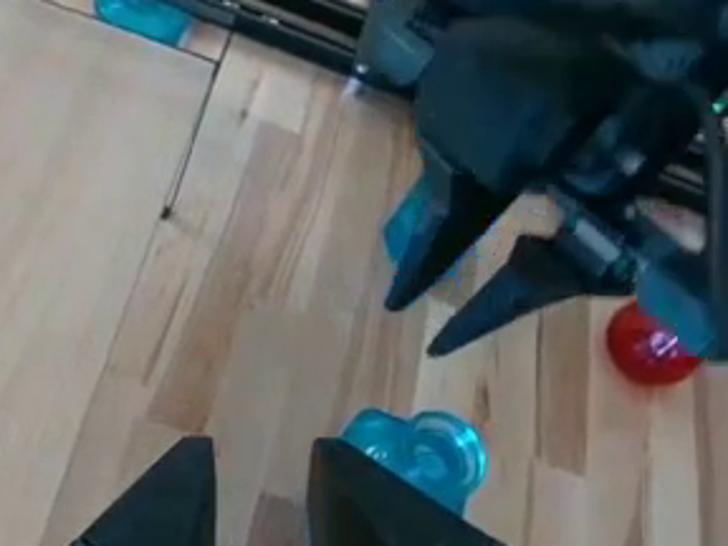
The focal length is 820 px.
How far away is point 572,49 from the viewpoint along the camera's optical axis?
0.28 metres

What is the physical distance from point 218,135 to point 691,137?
1.382ft

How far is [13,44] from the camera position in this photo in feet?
1.41

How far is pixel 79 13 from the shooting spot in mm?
462

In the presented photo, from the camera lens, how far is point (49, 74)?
0.43 metres

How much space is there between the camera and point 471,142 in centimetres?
28.1

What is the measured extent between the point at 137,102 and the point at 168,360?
17.3 cm

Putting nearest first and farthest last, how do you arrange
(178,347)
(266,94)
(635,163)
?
1. (635,163)
2. (178,347)
3. (266,94)

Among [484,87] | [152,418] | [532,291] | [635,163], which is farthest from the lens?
[152,418]

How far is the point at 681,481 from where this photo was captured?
2.098 feet

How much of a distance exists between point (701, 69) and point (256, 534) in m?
0.34

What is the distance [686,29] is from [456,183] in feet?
0.29

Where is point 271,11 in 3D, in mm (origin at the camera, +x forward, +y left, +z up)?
(743, 85, 232)

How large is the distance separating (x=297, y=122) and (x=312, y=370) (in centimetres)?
23.3

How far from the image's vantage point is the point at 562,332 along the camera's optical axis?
2.222 feet

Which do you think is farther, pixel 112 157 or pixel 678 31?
pixel 112 157

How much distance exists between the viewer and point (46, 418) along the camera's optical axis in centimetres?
32.5

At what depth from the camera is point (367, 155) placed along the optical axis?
27.81 inches

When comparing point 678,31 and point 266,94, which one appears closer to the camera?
point 678,31

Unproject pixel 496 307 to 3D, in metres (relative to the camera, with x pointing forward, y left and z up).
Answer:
(0.337, -0.050, -0.014)

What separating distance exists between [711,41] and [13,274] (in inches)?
11.14

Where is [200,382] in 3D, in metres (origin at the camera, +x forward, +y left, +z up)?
(0.527, 0.108, -0.072)

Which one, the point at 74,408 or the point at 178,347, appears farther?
the point at 178,347
